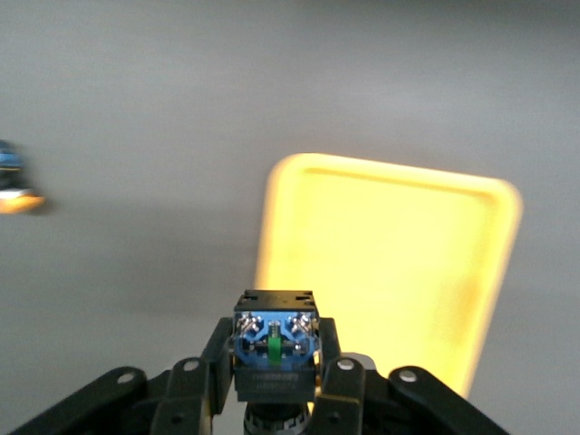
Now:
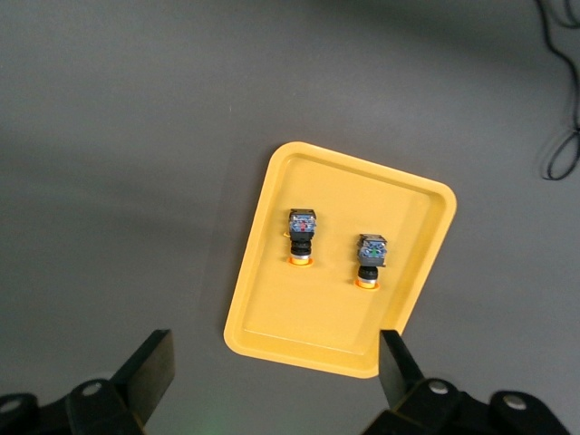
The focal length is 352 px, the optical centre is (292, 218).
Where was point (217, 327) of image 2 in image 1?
hidden
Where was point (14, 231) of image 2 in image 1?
[6, 298]
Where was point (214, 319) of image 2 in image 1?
hidden
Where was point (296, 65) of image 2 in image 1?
[292, 66]
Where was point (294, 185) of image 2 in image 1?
[310, 206]
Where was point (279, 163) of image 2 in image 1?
[287, 183]
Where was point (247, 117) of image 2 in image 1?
[244, 135]
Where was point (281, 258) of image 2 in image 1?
hidden
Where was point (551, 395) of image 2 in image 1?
out of view
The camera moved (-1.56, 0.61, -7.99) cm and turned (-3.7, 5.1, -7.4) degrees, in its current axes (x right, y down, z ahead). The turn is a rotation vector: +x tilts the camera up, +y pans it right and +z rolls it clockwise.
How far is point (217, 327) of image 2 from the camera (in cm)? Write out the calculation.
Same point in image 1: hidden, so can't triangulate
Depth by eye ≈ 55.5 cm
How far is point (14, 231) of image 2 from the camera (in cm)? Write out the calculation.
Same point in image 1: (6, 298)
Lens distortion: small
Corrected for the turn = (6, 298) rotated by (3.7, -5.1, 7.4) degrees = (-54, 238)
Shift in x = -54 - 14 = -68 px
Pixels from centre = -54 - 292 = -346 px
Depth = (focal length · move right - pixels from centre · move ahead) / shift = (352 · (-1.56) - (-346) · (-7.99)) / (-68) = (-549.12 - 2764.54) / (-68) = -3313.66 / (-68) = 48.7 cm
